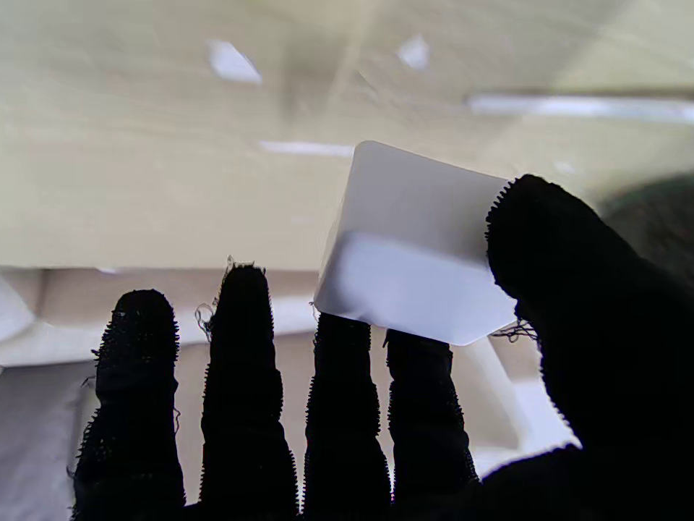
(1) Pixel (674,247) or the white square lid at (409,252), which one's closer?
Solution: Looks like the white square lid at (409,252).
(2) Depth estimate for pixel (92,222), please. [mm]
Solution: Estimated at 354 mm.
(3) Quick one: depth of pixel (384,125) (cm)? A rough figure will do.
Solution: Looks like 23 cm.
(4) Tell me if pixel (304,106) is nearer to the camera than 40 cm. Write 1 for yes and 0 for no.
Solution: 1
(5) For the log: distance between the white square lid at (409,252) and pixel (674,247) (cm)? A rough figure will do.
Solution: My estimate is 32 cm.
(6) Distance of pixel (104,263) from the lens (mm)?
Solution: Estimated at 513 mm.
